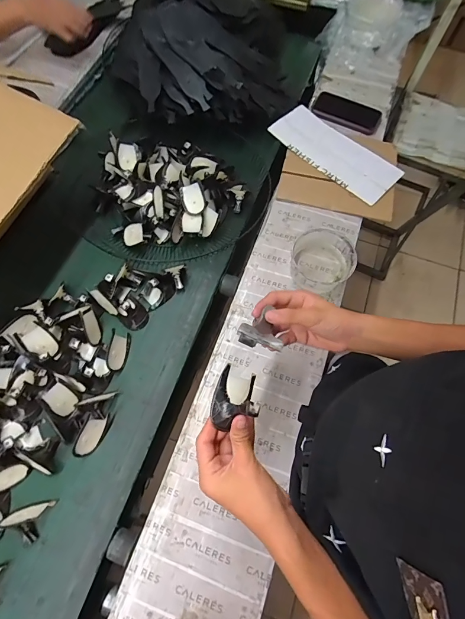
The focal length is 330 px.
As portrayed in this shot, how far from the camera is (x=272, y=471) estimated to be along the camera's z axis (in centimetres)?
52.7

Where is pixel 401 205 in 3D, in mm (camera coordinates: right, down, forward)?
(759, -468, 1487)

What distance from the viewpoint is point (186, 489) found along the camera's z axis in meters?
0.513

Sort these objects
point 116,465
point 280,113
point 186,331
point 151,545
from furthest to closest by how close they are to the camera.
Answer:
point 280,113
point 186,331
point 116,465
point 151,545

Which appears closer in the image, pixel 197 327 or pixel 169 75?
pixel 197 327

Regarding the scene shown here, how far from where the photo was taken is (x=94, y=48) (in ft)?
3.119

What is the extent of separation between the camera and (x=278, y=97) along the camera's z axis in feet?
2.681

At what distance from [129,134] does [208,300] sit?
0.531m

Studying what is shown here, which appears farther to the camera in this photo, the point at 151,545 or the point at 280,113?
the point at 280,113

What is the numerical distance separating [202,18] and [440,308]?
1519 mm

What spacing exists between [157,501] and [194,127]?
745mm

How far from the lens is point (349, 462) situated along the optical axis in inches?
13.78

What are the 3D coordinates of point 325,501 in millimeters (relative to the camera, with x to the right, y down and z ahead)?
(105, 217, 376)

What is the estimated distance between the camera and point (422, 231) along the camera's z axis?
1.629 meters

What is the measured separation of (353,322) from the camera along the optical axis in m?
0.436

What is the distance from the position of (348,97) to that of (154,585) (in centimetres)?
107.2

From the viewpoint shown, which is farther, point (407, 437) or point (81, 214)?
point (81, 214)

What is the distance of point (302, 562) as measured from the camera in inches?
12.37

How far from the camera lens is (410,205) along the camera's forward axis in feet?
4.855

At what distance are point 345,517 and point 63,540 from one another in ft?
1.411

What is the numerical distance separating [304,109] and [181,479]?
2.698ft

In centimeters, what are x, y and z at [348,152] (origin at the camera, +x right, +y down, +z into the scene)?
(26.3, -35.9, 75.5)

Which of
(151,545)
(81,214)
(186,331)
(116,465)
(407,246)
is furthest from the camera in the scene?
(407,246)
